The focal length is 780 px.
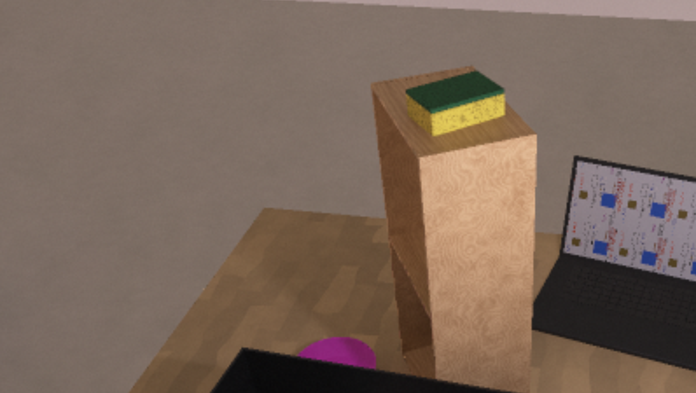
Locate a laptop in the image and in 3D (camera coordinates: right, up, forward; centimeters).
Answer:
[642, 262], at (58.8, -12.9, 148.7)

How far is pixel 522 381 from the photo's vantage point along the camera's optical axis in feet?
3.90

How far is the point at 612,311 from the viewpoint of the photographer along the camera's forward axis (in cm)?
140.9

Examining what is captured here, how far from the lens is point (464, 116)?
98.5 cm

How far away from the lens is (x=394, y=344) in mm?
1431

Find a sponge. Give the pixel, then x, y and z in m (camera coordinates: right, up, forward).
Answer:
(455, 102), at (0.134, 0.117, 0.973)

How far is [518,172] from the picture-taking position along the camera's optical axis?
984 mm

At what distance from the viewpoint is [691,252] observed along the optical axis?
56.39 inches
